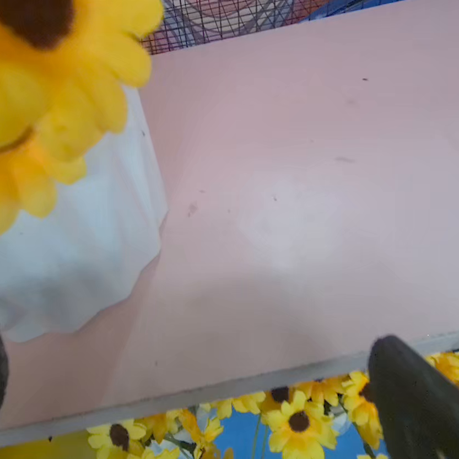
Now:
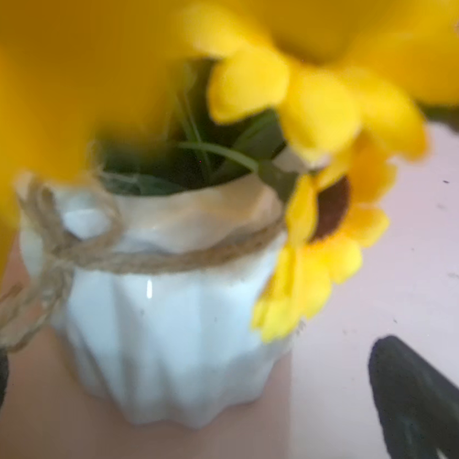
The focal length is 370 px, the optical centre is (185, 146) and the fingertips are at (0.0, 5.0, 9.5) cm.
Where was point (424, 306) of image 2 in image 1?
[305, 186]
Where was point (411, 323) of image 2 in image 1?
[294, 201]
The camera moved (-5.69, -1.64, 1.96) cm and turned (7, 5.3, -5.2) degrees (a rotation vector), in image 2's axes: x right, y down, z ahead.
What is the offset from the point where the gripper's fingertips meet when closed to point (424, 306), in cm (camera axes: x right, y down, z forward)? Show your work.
Same point in image 1: (305, 186)
Lens distortion: small
Corrected for the turn = (305, 186) rotated by (-7, -5.3, 5.2) degrees = (264, 240)
Shift in x = 264 - 424 = -160 px
Pixels from centre = 264 - 185 = 79 px
Depth = (focal length * move right - pixels from centre * move ahead) / shift = (370 * (-5.69) - 79 * 1.96) / (-160) = (-2105.3 - 154.84) / (-160) = -2260.14 / (-160) = 14.1 cm
Right of the camera ≈ 9.1 cm
Down from the camera ≈ 5.7 cm
From the fingertips = (right, down, depth) - fingertips = (9.1, 5.7, 14.1) - (0.0, 5.0, 9.5) = (9.1, 0.7, 4.6) cm
Would closing now pinch that exact spot? no
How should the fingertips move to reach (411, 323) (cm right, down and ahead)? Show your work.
Same point in image 1: (294, 201)
Lens distortion: small
Corrected for the turn = (294, 201) rotated by (-7, -5.3, 5.2) degrees = (253, 255)
Shift in x = 253 - 411 = -158 px
Pixels from centre = 253 - 185 = 68 px
Depth = (focal length * move right - pixels from centre * move ahead) / shift = (370 * (-5.69) - 68 * 1.96) / (-158) = (-2105.3 - 133.28) / (-158) = -2238.58 / (-158) = 14.2 cm
Right of the camera ≈ 8.7 cm
Down from the camera ≈ 6.4 cm
From the fingertips = (right, down, depth) - fingertips = (8.7, 6.4, 14.2) - (0.0, 5.0, 9.5) = (8.7, 1.4, 4.7) cm
Would closing now pinch that exact spot? no
